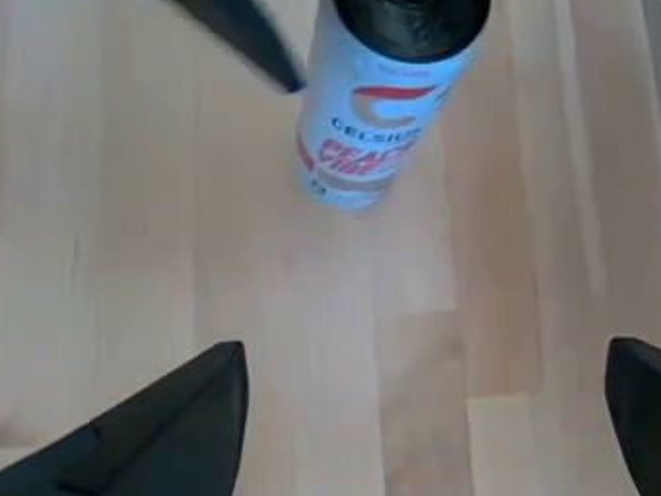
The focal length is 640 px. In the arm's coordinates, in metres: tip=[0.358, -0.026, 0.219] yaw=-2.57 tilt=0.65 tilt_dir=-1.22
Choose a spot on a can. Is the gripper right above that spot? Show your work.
Can: pixel (401, 10)
Spot straight below the gripper: (315, 426)
Error right in the picture ≈ 0.010 m
Error up in the picture ≈ 0.125 m
Picture right, in the arm's axes = (cos(yaw), sin(yaw)) = (cos(-2.57), sin(-2.57)) = (-0.841, -0.541)
Picture up, in the arm's axes = (-sin(yaw), cos(yaw)) = (0.541, -0.841)
Move = error right * picture right + error up * picture up = 0.010 * (-0.841, -0.541) + 0.125 * (0.541, -0.841) = (0.059, -0.111) m
New position = tip + move = (0.358, -0.026) + (0.059, -0.111) = (0.417, -0.137) m
Length of the move = sqrt(0.059^2 + (-0.111)^2) = 0.126 m
Lined up (within 0.02 m)? 0.126 >= 0.02, so no
